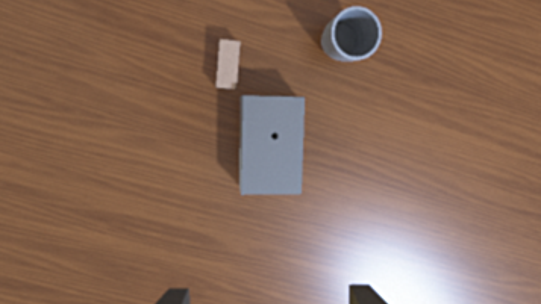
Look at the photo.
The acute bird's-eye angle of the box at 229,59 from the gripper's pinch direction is 83°.
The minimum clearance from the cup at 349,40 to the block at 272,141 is 5.4 centimetres.
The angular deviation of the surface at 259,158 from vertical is 90°.
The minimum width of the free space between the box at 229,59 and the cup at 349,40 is 9.0 centimetres.
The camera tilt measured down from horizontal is 78°.
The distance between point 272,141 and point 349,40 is 15.0 centimetres.
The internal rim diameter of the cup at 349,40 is 4.7 centimetres.
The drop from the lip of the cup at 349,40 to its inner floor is 5.3 centimetres.
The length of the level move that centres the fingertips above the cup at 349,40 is 17.3 centimetres.
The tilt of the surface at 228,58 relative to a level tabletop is 0°.
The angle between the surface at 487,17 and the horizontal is 0°.
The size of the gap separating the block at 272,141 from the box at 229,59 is 0.9 centimetres.
